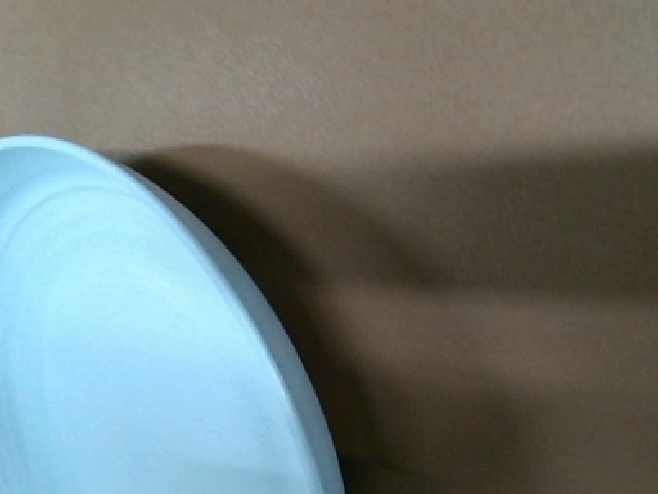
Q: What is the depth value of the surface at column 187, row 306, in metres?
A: It's 0.183 m away.
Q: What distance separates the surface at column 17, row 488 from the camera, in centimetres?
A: Around 24.0 cm.
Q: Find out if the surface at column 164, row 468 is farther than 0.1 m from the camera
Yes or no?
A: Yes.
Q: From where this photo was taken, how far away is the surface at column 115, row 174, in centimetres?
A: 15.8 cm from the camera.
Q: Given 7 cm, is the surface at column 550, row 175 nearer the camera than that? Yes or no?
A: No.
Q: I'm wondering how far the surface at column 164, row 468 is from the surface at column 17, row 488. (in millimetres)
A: Just about 76 mm.
